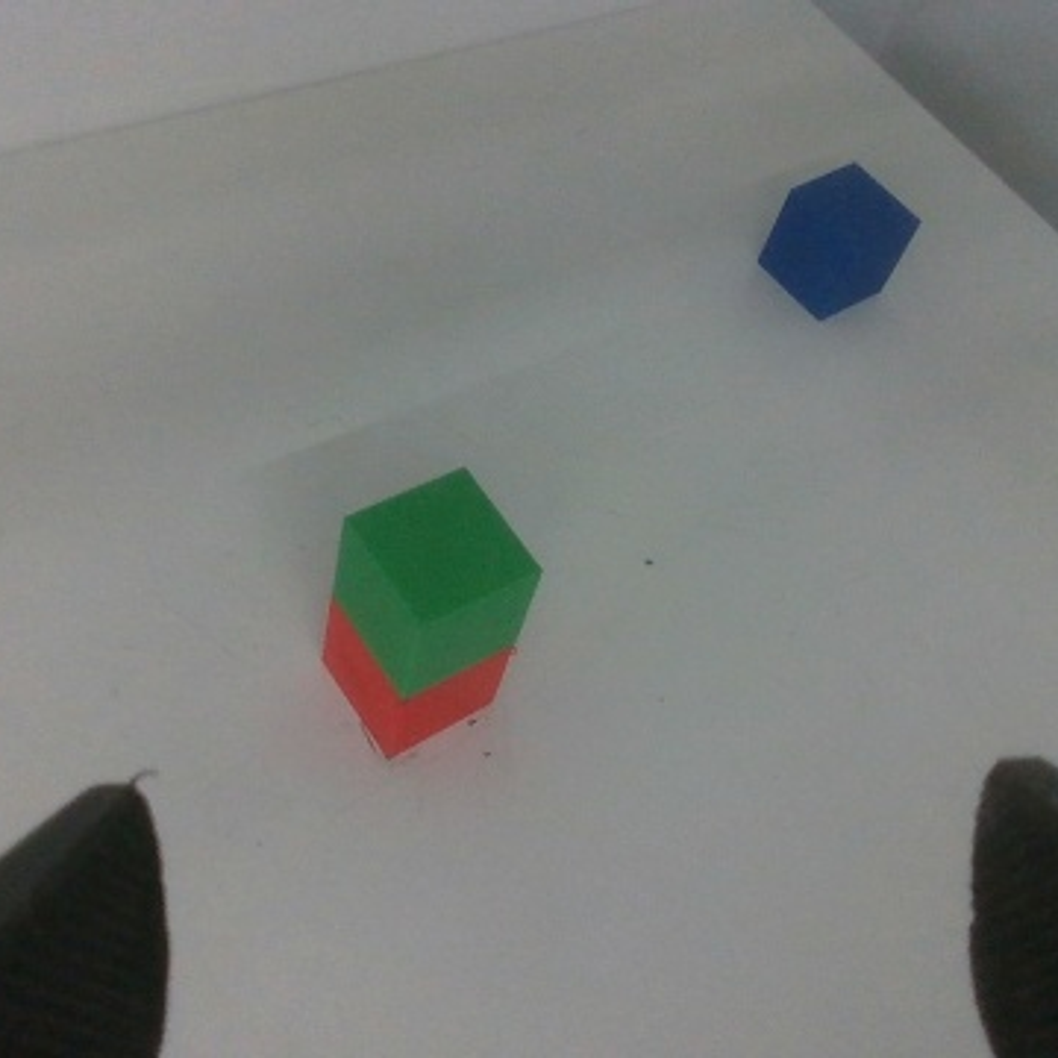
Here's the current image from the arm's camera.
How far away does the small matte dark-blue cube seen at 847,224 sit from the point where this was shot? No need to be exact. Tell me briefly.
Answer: 26 in, roughly.
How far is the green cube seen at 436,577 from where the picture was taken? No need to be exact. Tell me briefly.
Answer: The green cube seen at 436,577 sits about 17 in away.
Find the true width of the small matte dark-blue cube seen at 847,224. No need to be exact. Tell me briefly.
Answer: 3 in wide.
